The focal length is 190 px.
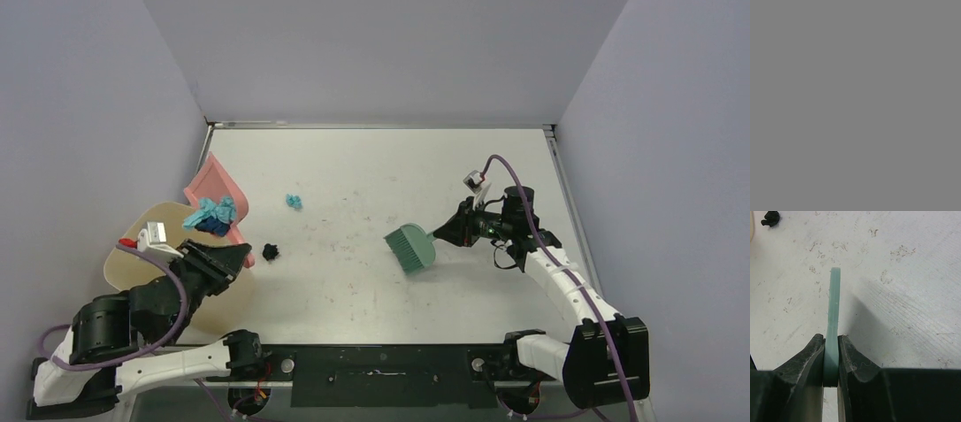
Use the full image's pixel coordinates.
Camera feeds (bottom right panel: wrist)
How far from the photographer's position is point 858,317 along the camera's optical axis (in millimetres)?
312

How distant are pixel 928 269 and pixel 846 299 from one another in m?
0.135

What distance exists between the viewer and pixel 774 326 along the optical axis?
0.379 m

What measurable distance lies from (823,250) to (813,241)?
38mm

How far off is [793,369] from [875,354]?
0.220 metres

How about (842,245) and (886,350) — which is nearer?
(886,350)

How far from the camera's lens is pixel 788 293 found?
38.5 centimetres

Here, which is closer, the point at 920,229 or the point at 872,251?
the point at 920,229

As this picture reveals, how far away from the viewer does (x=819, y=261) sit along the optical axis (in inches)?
14.68

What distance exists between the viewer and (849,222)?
0.367 metres

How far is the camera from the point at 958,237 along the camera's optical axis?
0.283 m

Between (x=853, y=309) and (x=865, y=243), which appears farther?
(x=865, y=243)

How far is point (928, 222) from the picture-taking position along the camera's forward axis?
30.5 cm

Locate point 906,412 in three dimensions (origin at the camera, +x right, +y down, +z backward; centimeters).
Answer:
(0.8, 1.4, -2.9)

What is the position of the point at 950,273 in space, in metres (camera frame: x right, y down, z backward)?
(0.129, -0.059, -0.275)

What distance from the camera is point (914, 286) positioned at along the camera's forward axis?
0.950 feet

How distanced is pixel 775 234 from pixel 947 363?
455mm
